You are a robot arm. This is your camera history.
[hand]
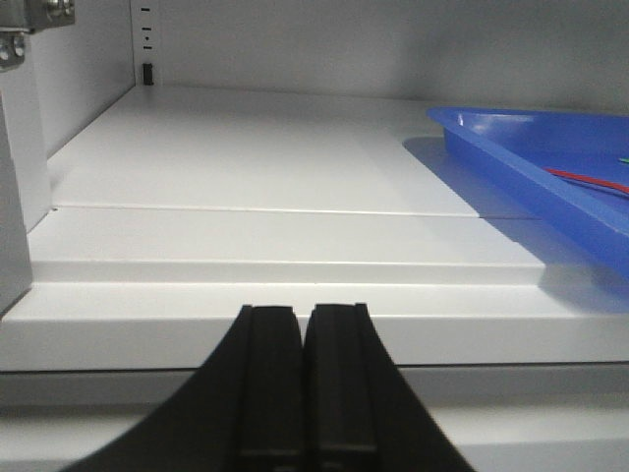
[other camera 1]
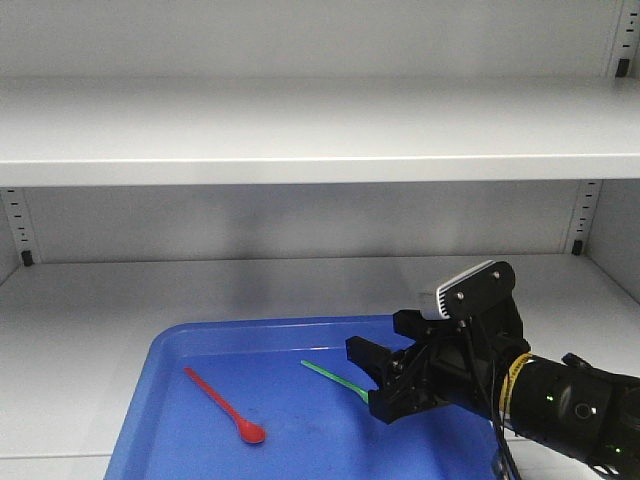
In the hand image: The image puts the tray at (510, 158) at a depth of twenty-seven centimetres.
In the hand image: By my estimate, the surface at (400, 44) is fifty-seven centimetres from the camera.
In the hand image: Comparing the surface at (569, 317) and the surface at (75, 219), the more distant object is the surface at (75, 219).
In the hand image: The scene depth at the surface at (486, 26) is fifty-seven centimetres.
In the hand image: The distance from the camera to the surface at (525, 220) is twenty-seven centimetres.
